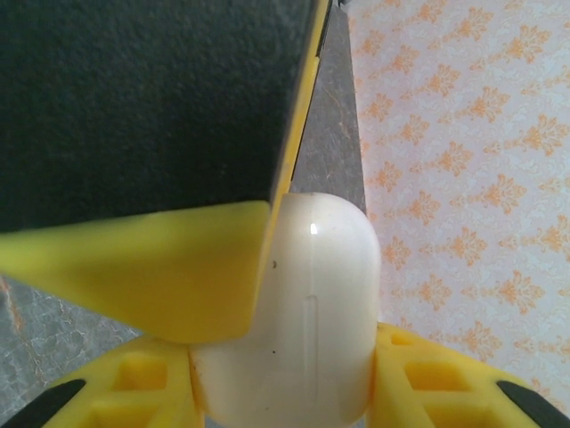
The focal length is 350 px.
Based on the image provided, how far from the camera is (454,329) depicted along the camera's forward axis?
54.6 cm

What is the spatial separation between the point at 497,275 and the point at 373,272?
0.53m

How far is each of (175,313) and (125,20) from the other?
0.05 metres

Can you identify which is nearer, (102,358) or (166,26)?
(166,26)

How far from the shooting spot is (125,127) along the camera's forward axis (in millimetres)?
46

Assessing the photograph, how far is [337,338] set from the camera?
0.226ft

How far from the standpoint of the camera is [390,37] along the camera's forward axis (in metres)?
0.68

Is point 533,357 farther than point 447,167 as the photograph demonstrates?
No

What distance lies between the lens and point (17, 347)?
0.28 metres

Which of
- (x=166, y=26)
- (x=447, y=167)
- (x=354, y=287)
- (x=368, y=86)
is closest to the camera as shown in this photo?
(x=166, y=26)

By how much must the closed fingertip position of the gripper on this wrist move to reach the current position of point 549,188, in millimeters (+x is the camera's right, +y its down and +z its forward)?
(357, -66, 380)

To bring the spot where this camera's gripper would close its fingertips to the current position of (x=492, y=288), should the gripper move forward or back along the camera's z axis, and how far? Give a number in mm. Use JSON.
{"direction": "forward", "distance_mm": 418}

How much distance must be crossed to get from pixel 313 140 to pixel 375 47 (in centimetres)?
28.3

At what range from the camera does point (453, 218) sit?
1.845ft

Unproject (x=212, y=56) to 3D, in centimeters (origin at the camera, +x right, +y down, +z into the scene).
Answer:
(-1.0, -1.9, 4.3)

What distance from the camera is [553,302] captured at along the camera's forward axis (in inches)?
18.05

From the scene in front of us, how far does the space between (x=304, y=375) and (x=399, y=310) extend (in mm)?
597

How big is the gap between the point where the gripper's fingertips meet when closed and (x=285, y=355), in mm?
26

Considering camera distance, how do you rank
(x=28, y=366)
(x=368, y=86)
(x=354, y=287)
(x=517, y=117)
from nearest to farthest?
(x=354, y=287), (x=28, y=366), (x=517, y=117), (x=368, y=86)

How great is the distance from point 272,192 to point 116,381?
0.153 ft

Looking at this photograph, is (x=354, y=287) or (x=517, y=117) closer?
(x=354, y=287)

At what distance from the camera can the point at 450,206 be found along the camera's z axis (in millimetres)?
568

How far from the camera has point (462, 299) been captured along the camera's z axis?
0.54 m

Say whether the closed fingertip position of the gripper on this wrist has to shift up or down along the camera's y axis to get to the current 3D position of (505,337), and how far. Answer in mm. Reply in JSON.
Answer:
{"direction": "down", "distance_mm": 146}

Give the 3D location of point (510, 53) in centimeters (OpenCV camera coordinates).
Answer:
(33.8, -24.0, 52.4)

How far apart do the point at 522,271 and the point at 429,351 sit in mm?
513

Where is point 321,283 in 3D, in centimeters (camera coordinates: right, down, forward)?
(0.6, 1.4, 6.6)
